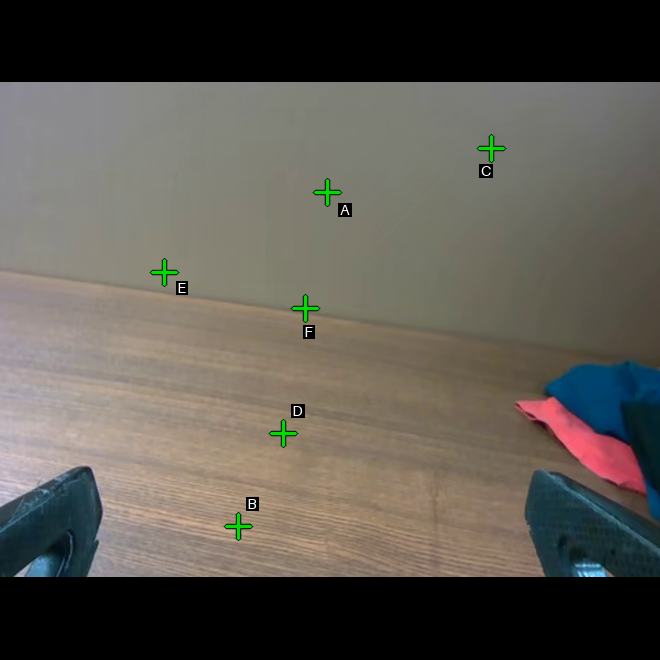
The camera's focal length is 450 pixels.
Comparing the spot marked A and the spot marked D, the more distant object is the spot marked A.
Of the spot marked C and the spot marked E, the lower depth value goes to the spot marked C.
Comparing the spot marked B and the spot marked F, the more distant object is the spot marked F.
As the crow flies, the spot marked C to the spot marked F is 305 millimetres.
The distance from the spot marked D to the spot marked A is 305 millimetres.
